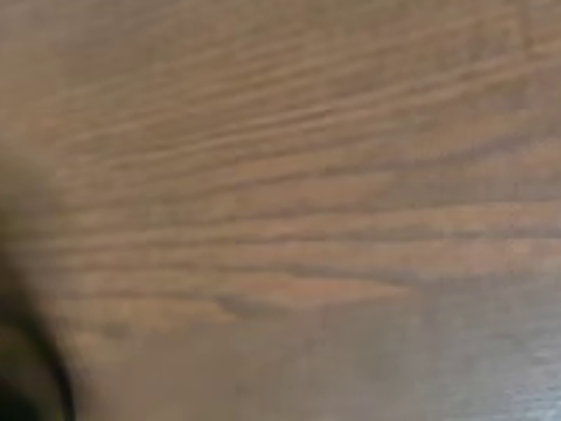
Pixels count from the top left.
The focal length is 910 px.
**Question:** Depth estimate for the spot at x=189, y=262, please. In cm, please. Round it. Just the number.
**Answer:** 47

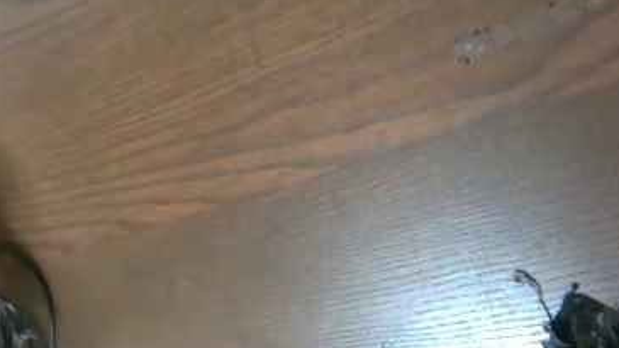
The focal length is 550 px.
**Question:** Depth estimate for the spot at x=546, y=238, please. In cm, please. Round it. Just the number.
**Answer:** 34

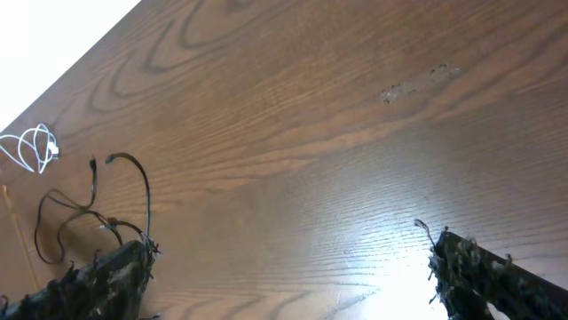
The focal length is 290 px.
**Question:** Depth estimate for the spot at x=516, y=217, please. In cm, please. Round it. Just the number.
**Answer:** 29

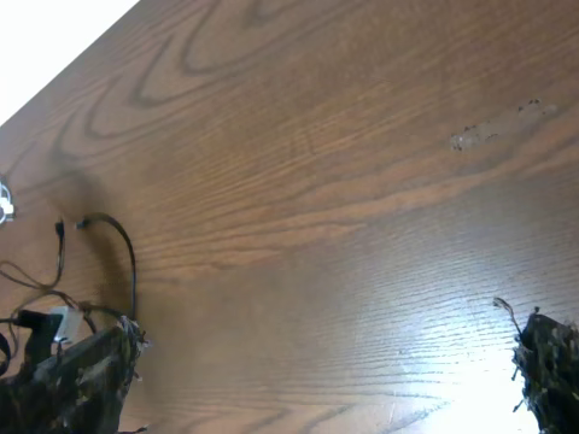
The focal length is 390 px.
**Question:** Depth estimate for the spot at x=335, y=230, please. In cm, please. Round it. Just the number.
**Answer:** 40

